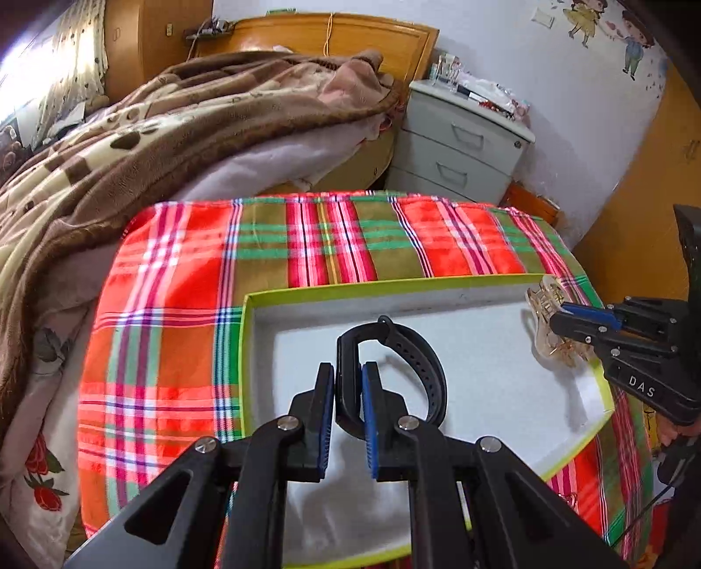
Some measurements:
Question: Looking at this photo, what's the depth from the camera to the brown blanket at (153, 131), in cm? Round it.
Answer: 40 centimeters from the camera.

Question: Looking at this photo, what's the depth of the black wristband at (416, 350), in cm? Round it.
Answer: 13 centimeters from the camera.

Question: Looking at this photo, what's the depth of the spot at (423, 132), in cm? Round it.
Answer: 68 centimeters from the camera.

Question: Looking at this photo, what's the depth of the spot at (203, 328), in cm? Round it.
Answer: 16 centimeters from the camera.

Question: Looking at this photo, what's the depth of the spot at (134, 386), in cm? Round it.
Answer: 13 centimeters from the camera.

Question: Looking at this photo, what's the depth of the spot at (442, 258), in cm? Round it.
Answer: 23 centimeters from the camera.

